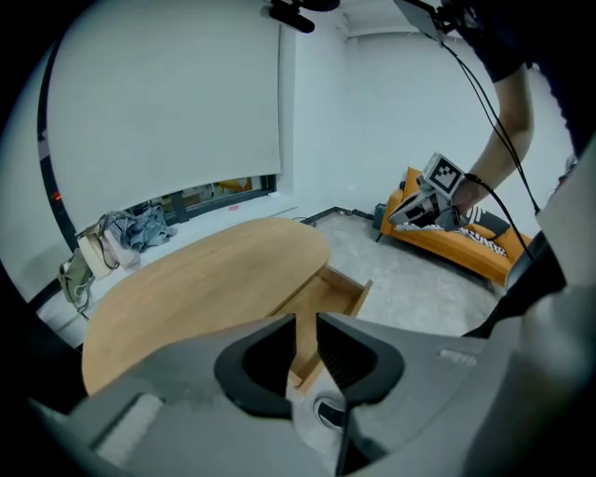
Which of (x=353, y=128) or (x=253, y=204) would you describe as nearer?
(x=253, y=204)

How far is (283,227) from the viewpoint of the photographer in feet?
2.155

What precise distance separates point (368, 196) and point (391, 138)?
789 millimetres

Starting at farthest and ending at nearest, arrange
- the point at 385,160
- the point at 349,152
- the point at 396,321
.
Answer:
1. the point at 349,152
2. the point at 385,160
3. the point at 396,321

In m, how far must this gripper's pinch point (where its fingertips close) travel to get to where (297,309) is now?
0.346

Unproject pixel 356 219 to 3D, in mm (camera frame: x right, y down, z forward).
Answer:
(794, -304, 1857)

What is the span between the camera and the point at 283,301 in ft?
1.087

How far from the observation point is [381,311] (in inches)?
28.53

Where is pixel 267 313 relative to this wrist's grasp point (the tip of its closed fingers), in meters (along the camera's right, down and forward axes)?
(-0.080, 0.114, 0.189)

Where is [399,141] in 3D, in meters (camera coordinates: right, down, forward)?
(1.162, -1.156, 1.203)

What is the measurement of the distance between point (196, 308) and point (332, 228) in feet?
4.953

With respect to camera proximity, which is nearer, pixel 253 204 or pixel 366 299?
pixel 366 299

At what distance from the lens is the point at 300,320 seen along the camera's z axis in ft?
1.262

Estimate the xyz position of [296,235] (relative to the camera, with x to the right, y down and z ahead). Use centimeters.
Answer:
(-1.1, -2.6, 60.2)

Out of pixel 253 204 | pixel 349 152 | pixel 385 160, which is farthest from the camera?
pixel 349 152

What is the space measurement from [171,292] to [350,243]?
4.474 feet

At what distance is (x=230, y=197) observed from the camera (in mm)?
1251

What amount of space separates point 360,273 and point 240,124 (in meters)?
1.447

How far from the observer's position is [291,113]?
3.021ft

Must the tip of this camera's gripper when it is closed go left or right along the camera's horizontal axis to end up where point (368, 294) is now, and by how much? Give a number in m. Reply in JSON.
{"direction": "right", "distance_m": 0.447}

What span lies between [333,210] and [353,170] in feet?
2.055

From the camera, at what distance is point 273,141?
3.470 ft

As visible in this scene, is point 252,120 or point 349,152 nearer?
point 252,120

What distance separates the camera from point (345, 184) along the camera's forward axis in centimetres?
185.5

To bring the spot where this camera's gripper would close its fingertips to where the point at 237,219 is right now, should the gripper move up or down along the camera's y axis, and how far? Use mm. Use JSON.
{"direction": "up", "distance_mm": 212}

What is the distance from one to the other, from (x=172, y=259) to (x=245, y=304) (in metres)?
0.396

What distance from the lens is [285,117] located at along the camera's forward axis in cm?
96.9
